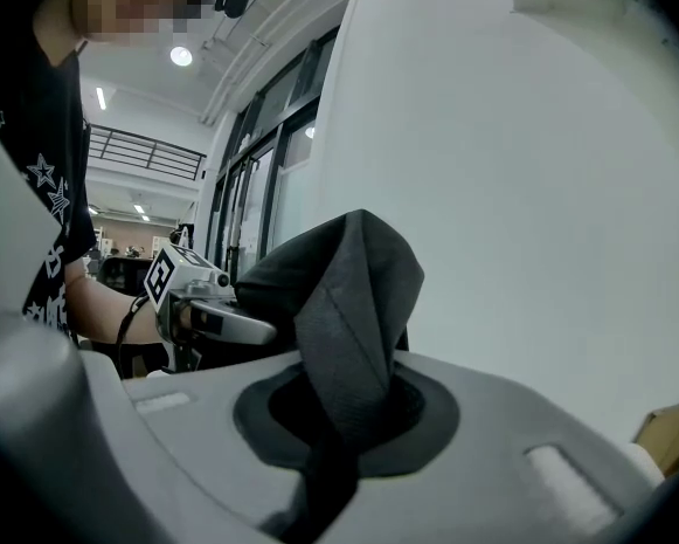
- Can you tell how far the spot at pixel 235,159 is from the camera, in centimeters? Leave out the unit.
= 225.8
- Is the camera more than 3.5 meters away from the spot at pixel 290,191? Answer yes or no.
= No
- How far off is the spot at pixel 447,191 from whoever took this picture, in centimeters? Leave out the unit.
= 43.1
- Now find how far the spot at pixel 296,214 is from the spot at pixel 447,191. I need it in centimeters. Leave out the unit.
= 119.8
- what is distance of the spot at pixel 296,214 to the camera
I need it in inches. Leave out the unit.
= 54.8
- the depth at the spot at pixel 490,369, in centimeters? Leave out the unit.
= 34.6
